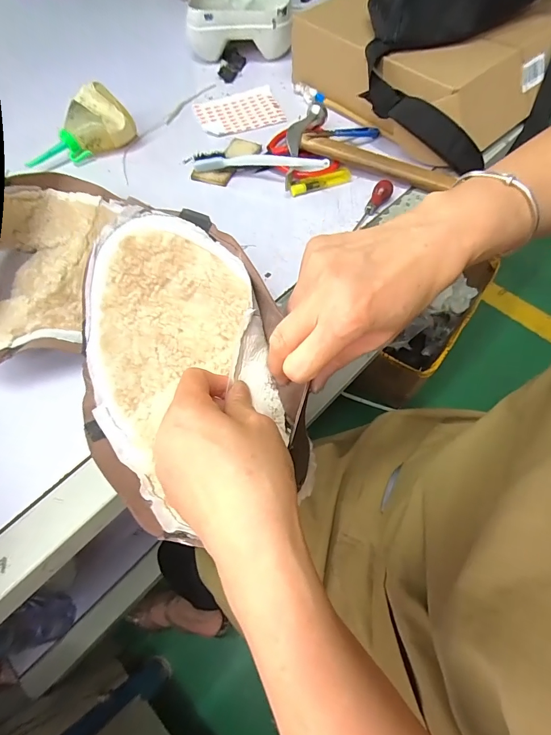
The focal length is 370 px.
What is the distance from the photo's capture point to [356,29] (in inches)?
19.03

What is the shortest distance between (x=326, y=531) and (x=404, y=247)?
33.0 centimetres

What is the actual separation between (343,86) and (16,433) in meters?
0.572

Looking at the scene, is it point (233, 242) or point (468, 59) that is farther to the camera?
point (468, 59)

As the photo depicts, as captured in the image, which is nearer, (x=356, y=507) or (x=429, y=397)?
(x=356, y=507)

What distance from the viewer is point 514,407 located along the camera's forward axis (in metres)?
0.270

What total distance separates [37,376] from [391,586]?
361 millimetres

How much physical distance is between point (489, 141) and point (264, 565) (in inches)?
21.97

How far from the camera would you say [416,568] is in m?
0.283

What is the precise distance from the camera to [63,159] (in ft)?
1.572

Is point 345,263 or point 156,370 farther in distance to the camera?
point 156,370

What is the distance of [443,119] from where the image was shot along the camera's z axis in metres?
0.429

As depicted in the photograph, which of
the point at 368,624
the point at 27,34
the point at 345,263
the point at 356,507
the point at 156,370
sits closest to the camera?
the point at 345,263

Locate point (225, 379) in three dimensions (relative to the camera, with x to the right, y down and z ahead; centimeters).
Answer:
(-3.5, 0.8, 25.7)

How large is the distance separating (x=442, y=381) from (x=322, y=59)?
113.6cm

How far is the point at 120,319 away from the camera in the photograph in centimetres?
32.0

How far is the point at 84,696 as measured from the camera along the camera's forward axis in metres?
0.566

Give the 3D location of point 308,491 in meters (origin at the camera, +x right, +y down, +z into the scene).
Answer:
(0.026, 0.097, 0.292)

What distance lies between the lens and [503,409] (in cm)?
28.5

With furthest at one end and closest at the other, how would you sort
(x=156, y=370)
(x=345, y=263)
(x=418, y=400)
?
1. (x=418, y=400)
2. (x=156, y=370)
3. (x=345, y=263)

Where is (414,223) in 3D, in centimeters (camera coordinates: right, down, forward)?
(8.2, -8.5, 21.9)

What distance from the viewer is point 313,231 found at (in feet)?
1.391

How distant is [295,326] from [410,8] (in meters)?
0.486
